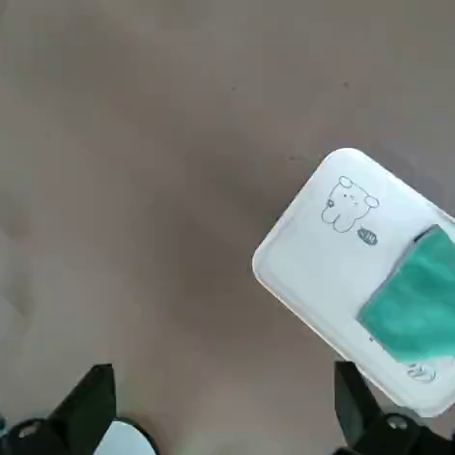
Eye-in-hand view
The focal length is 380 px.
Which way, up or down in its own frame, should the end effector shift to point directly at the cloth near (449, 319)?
Down
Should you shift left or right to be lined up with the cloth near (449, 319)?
Right
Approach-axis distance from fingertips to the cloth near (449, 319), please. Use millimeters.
250 millimeters
